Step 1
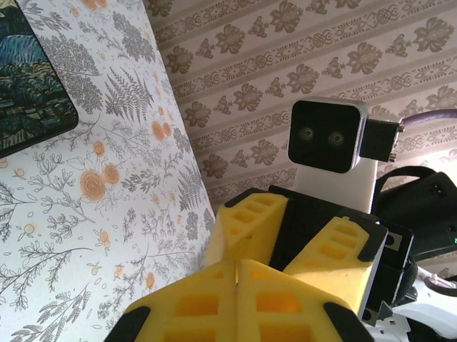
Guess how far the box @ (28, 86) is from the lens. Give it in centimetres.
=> About 20 cm
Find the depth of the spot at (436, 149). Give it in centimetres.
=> About 62 cm
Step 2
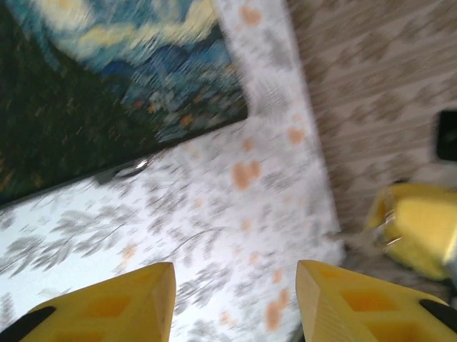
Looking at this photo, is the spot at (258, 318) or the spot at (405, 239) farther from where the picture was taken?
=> The spot at (258, 318)
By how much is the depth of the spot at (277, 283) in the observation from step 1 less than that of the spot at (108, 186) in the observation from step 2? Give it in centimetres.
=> 16 cm
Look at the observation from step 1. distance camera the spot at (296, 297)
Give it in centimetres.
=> About 7 cm
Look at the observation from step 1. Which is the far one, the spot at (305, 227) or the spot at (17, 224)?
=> The spot at (17, 224)
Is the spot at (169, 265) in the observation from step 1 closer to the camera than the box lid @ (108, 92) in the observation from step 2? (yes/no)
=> No
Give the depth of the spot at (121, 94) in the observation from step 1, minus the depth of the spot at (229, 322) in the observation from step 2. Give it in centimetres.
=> 14 cm
